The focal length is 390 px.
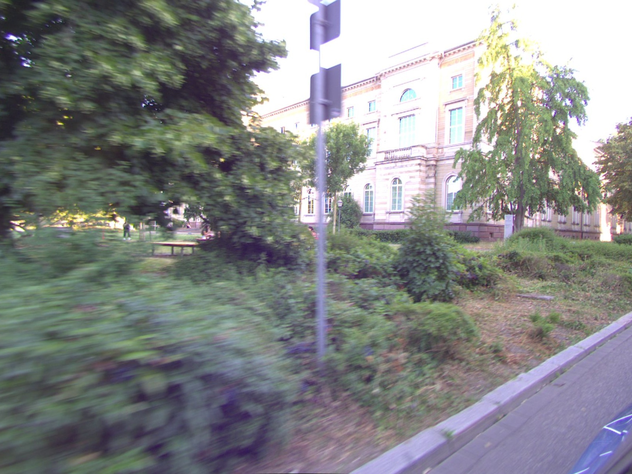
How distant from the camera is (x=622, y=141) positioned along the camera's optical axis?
31.1 metres

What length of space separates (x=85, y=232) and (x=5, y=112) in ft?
9.91

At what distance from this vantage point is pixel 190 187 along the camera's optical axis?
5.75 metres

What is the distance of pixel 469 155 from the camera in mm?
33603

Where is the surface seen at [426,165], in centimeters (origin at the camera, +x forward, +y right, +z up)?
(3875, 1074, 671)

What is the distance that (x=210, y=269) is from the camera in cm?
579

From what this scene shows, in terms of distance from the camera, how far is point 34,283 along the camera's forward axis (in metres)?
3.32

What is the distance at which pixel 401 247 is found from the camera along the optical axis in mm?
7026

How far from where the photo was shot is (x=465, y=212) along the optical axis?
36711 mm

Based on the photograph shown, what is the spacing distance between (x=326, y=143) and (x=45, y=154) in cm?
341

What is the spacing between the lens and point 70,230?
3761mm

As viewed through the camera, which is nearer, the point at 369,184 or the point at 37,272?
the point at 37,272

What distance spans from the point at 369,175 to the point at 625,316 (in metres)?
38.5

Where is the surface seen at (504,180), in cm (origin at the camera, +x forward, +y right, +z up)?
(3151, 1483, 429)

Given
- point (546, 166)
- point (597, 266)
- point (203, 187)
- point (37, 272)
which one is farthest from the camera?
point (546, 166)

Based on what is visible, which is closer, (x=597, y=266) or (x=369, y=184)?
(x=597, y=266)

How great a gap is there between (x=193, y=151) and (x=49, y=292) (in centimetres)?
318

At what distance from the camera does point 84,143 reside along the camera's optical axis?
4.43 metres

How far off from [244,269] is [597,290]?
7.98 meters

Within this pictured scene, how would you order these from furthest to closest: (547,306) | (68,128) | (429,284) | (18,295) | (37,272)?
(547,306) > (429,284) > (68,128) > (37,272) > (18,295)

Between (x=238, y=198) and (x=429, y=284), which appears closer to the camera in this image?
(x=238, y=198)

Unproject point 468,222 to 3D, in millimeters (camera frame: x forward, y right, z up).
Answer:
(36189, 13838, 1310)

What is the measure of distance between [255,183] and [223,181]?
0.49 m
